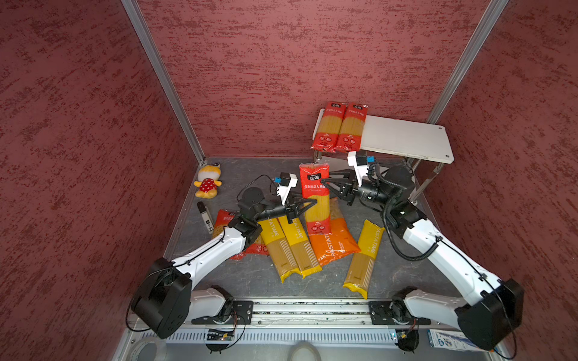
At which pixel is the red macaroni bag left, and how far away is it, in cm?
(258, 247), 87.0 cm
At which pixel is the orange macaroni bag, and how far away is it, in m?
(339, 242), 0.882 m
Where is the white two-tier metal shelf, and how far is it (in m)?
(409, 140), 1.327 m
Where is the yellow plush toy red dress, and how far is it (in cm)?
(208, 182), 104.4 cm
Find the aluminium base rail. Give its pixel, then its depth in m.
(284, 322), 0.742 m
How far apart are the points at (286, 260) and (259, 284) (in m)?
0.134
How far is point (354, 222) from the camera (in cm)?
98.7
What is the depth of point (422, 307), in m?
0.587
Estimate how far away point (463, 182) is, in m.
0.872
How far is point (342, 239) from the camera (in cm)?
89.4
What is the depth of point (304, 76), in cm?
89.5
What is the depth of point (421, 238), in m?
0.499
